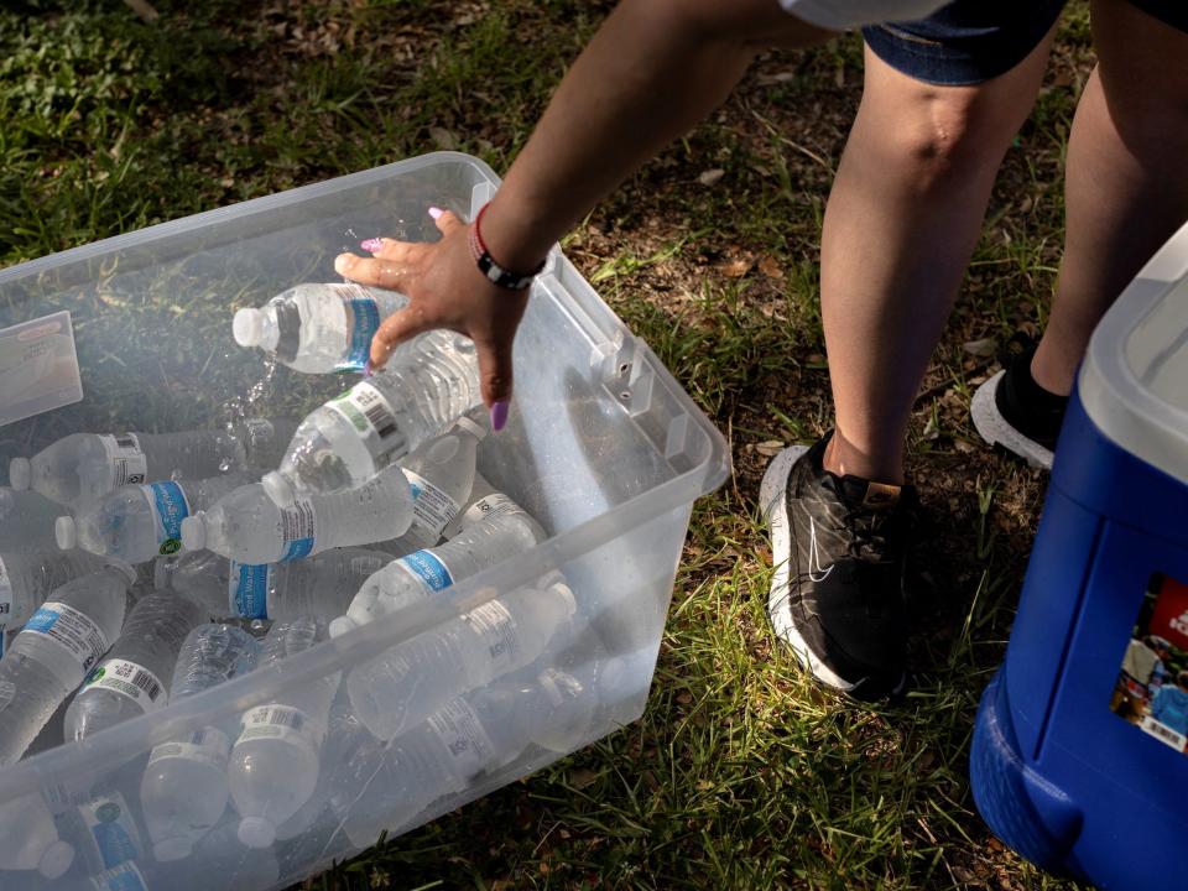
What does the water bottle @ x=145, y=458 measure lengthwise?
~0.21 metres
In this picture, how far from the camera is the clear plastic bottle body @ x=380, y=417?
~1.30 metres
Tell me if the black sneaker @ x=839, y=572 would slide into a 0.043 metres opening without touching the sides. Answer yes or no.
no
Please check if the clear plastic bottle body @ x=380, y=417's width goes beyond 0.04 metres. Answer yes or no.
yes
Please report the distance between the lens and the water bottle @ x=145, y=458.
~1.40 metres
